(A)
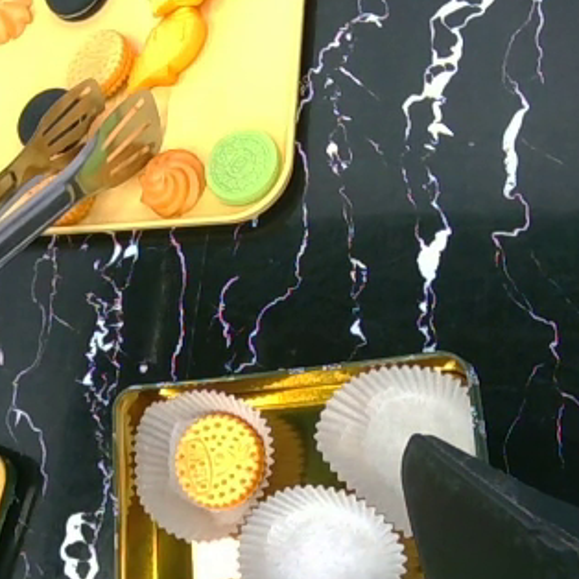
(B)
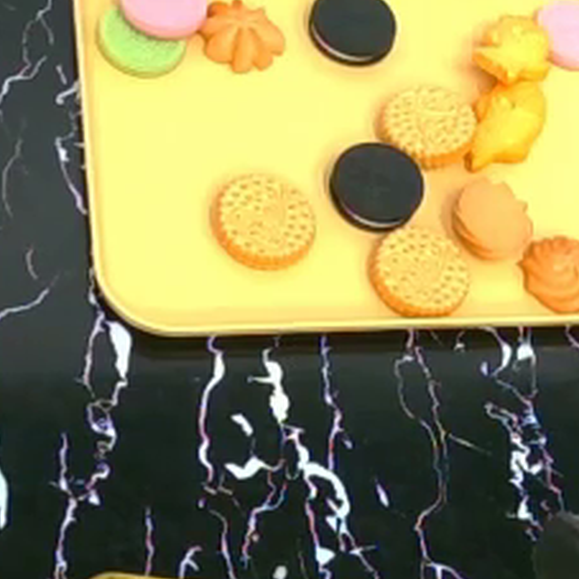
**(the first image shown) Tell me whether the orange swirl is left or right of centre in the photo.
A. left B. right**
A

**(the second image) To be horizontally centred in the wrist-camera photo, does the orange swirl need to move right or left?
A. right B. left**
B

